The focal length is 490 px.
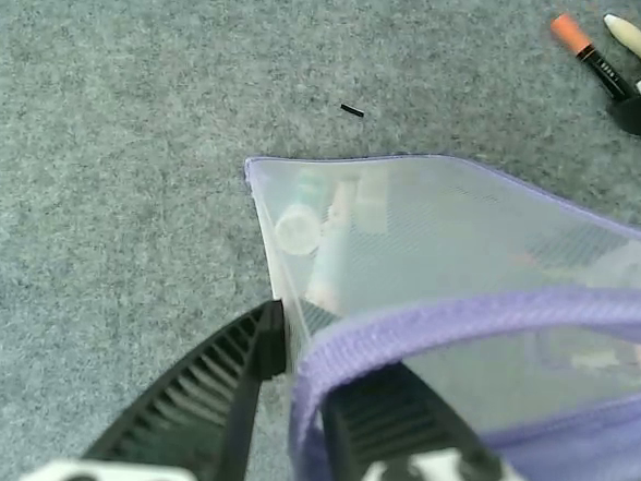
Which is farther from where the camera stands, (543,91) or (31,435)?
(543,91)

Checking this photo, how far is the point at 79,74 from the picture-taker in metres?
0.294

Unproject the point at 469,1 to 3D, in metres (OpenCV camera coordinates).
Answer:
(0.093, -0.150, 0.310)

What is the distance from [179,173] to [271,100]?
0.232 feet

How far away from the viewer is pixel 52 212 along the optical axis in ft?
0.928

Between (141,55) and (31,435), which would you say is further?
(141,55)

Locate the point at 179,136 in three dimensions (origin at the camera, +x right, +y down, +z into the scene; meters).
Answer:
(-0.084, -0.062, 0.292)

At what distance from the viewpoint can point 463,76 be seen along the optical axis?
30.4 cm

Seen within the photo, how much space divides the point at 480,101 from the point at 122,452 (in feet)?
0.930

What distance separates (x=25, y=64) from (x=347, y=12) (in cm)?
19.8

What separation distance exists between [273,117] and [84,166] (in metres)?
0.114

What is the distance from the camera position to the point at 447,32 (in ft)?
1.008

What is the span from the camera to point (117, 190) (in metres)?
0.286

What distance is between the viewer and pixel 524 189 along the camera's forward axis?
289mm

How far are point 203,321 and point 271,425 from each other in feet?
0.228

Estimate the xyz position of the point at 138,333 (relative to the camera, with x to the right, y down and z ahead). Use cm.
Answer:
(-10.2, 5.2, 27.7)

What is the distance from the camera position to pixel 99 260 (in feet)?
0.921

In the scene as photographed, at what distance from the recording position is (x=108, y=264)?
281mm

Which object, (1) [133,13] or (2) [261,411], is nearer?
(2) [261,411]

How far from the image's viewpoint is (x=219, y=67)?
298 millimetres

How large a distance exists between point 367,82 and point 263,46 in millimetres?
68
